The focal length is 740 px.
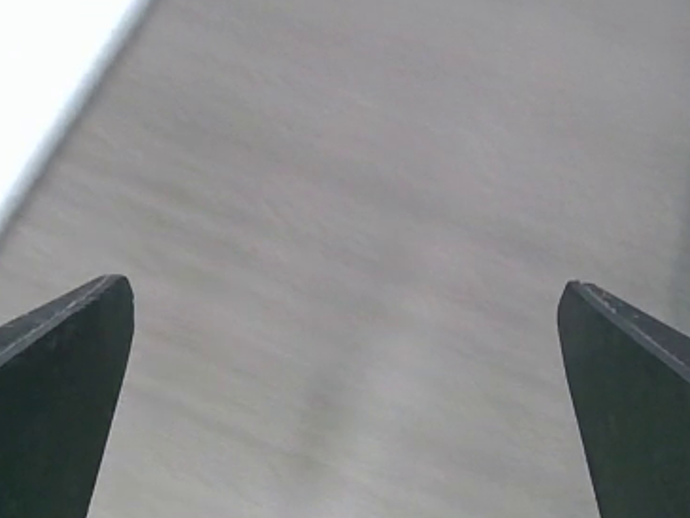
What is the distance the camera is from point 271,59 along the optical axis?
464 millimetres

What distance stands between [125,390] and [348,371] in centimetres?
12.1

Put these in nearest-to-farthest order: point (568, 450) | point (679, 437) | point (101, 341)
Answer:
point (679, 437), point (101, 341), point (568, 450)

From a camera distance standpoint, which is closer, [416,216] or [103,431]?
[103,431]

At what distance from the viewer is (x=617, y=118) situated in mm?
455

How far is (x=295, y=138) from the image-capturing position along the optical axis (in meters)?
0.45

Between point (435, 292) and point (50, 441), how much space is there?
0.32 m

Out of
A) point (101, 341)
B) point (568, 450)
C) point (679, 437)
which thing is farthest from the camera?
point (568, 450)

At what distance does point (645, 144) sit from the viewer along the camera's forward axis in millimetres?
450

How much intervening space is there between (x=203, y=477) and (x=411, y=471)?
0.11 metres

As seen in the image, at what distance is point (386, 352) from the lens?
1.353 feet

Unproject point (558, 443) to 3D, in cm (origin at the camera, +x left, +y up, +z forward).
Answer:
(-11.4, -9.8, 40.0)

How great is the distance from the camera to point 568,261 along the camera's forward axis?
428 mm

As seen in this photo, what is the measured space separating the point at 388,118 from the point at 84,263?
199mm

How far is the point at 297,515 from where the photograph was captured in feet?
1.27

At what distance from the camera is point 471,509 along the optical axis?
391mm

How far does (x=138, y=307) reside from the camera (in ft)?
1.37

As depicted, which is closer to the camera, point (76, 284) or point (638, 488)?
point (638, 488)

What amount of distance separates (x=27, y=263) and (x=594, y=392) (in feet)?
1.22

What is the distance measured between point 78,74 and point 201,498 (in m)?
0.27

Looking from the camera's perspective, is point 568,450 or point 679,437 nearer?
point 679,437

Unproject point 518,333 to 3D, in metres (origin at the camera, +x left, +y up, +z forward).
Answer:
(-0.097, -0.041, 0.416)

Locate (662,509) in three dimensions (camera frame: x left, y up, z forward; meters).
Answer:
(-0.044, -0.034, 0.103)
